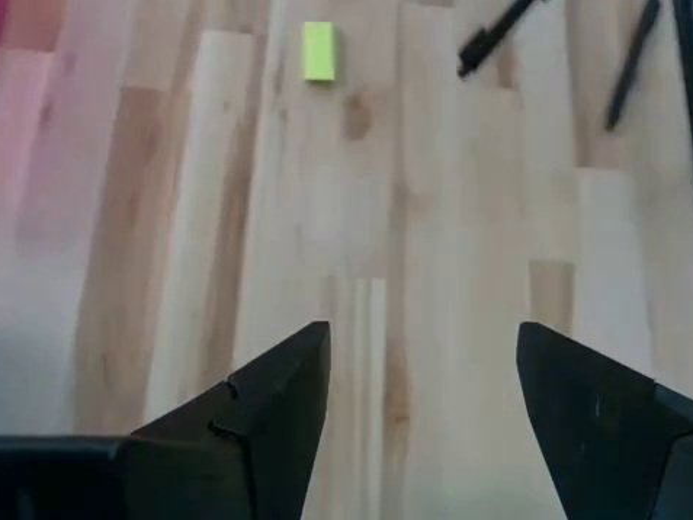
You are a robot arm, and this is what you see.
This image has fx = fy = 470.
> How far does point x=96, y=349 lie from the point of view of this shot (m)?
Around 0.281 m.
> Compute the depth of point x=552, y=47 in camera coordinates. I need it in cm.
Around 34.6 cm.
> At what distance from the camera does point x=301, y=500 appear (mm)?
Around 84 mm.
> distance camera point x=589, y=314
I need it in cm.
Around 30.0 cm.
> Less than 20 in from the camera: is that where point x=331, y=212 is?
Yes.
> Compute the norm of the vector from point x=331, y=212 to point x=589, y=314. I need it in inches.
Around 7.2 in.
